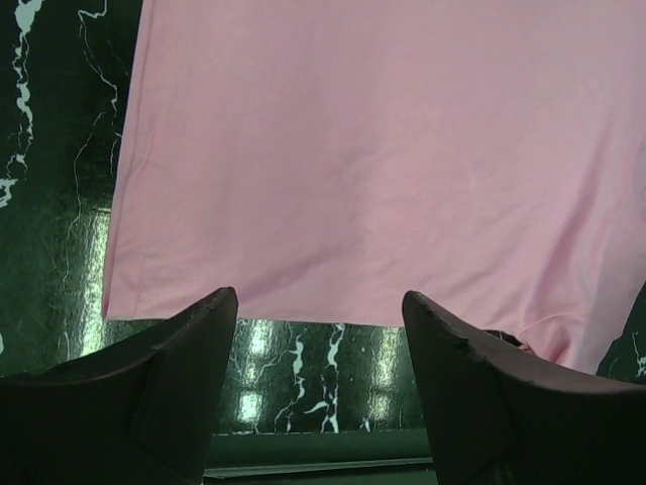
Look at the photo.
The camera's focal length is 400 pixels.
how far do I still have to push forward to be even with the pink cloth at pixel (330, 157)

0.201 m.

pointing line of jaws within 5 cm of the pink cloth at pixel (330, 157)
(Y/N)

N.

